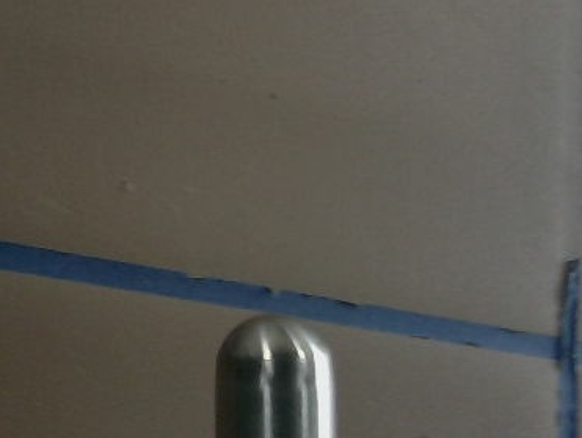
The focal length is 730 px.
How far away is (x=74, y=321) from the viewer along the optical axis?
25.9 centimetres

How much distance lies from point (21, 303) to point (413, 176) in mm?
175

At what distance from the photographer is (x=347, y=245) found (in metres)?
0.309

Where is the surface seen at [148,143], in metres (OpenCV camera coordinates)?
(-0.055, -0.029, 0.280)

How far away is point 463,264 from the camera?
333 mm

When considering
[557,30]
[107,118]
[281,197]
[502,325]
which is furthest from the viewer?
[557,30]

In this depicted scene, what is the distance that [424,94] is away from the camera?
0.337 metres

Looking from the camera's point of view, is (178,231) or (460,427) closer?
(178,231)

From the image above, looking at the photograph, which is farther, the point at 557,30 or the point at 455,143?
the point at 557,30

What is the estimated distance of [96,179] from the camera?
10.59 inches

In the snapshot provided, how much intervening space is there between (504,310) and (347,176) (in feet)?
0.313

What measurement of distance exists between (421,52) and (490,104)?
43 mm

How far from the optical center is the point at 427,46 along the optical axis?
0.342 meters

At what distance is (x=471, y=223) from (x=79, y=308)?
178 millimetres

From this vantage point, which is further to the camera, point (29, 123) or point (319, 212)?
point (319, 212)

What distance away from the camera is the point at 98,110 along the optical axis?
10.75 inches

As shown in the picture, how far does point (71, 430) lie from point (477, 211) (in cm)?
20.0

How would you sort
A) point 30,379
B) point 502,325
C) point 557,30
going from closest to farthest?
point 30,379 → point 502,325 → point 557,30

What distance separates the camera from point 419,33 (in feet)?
1.120

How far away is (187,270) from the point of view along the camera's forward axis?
0.279m

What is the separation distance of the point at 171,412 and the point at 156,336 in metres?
0.028

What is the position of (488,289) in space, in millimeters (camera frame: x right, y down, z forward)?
(88, 31, 337)

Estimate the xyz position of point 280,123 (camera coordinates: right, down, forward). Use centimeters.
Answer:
(-0.5, -4.0, 30.5)
